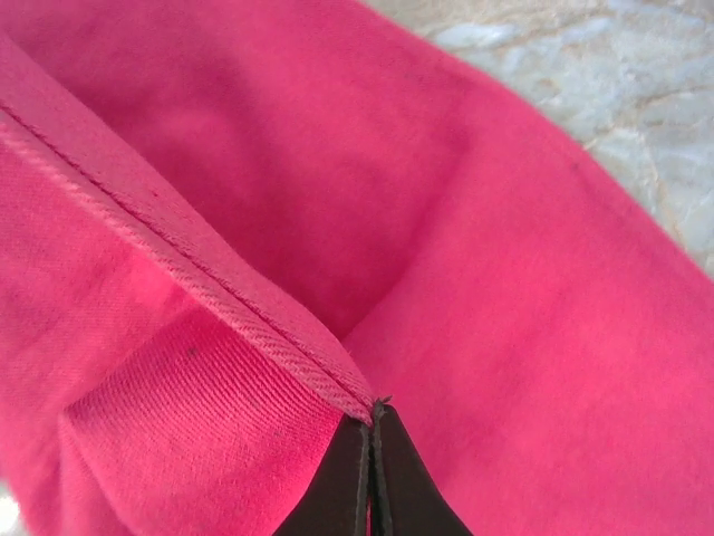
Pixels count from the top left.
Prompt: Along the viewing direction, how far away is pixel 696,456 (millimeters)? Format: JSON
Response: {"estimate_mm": 178}

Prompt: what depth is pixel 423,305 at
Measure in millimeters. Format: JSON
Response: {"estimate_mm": 196}

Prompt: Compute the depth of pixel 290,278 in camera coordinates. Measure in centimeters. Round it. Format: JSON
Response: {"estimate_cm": 21}

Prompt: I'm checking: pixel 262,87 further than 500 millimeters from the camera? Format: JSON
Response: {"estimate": false}

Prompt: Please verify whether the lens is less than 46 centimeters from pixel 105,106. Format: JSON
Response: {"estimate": true}

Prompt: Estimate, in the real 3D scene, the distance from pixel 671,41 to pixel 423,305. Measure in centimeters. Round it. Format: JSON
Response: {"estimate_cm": 16}

